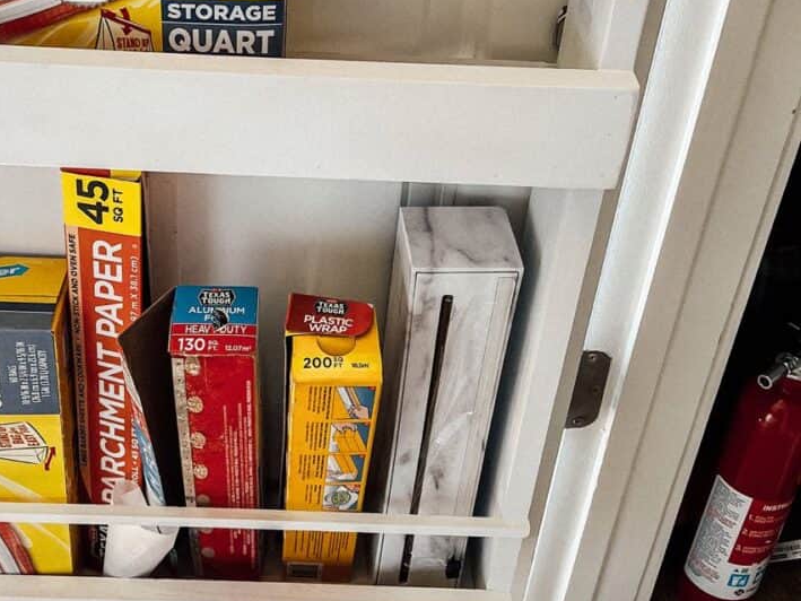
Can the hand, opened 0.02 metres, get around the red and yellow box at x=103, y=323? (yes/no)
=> no
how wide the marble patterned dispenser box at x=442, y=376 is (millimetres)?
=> 75 millimetres
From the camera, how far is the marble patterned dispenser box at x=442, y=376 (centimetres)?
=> 104.4 centimetres
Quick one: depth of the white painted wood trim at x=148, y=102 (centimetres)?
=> 88.7 centimetres
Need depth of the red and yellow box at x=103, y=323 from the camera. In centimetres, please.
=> 106.0 centimetres
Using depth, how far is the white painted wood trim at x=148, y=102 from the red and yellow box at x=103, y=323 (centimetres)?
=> 22.6 centimetres
